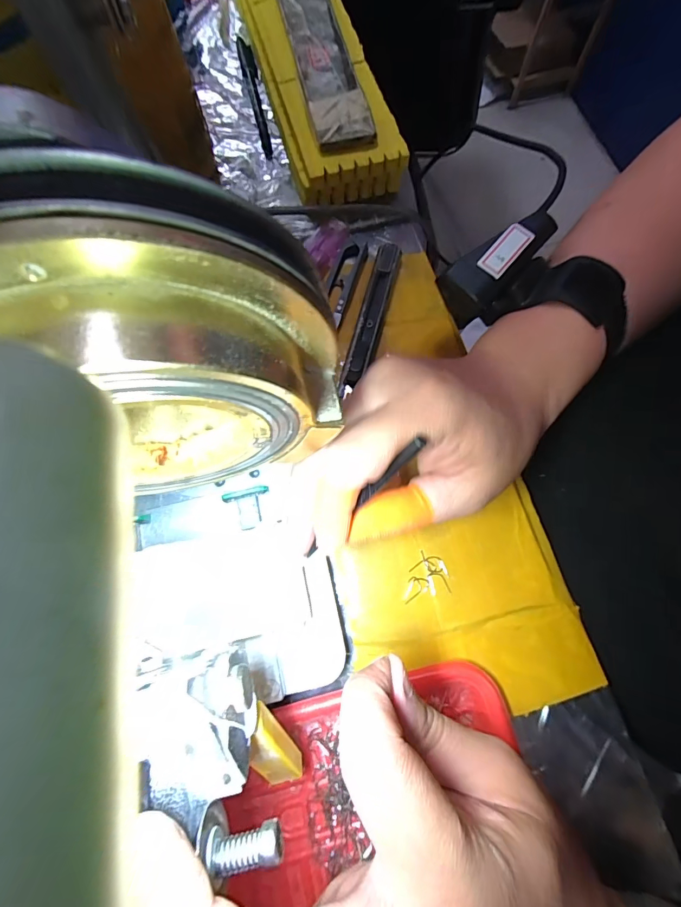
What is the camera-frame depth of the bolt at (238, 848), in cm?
10.8
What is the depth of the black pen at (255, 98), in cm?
37.0
